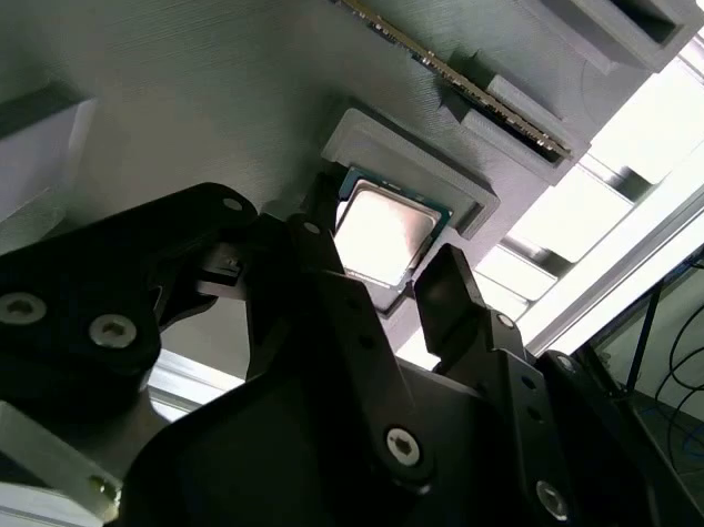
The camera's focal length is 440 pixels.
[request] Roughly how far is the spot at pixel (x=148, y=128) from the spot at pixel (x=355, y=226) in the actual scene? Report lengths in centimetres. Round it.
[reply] Just about 7 centimetres.
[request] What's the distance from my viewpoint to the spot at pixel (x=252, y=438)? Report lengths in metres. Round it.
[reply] Somewhere near 0.07 metres.
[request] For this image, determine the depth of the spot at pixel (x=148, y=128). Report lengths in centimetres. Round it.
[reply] Looks like 14 centimetres.
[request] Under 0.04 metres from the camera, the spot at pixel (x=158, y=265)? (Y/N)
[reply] N.
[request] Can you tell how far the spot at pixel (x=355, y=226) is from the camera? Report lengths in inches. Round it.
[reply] I'd say 6 inches.
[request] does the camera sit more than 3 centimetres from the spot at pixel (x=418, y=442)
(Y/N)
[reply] Y.
